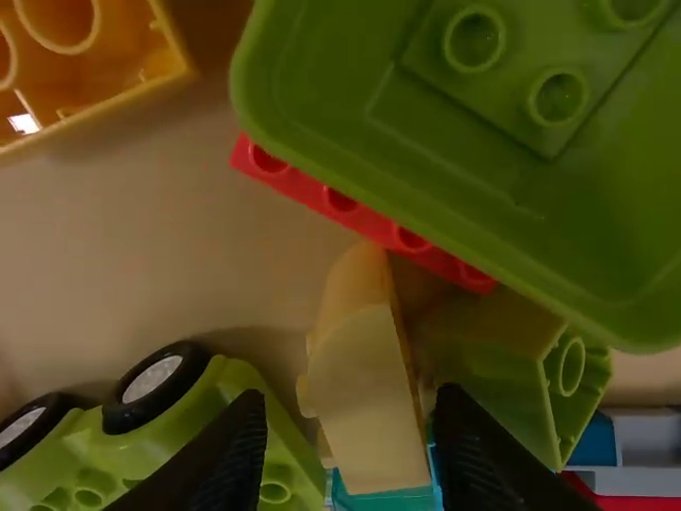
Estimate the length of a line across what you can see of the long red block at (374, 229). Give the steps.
Physical size ≈ 6.3 cm
Endpoints: (234, 148), (483, 293)
Apparent size = √((483 − 234)² + (293 − 148)²) = 288 px
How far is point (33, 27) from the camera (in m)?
0.064
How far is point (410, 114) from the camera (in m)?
0.064
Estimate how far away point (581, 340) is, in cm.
9.0
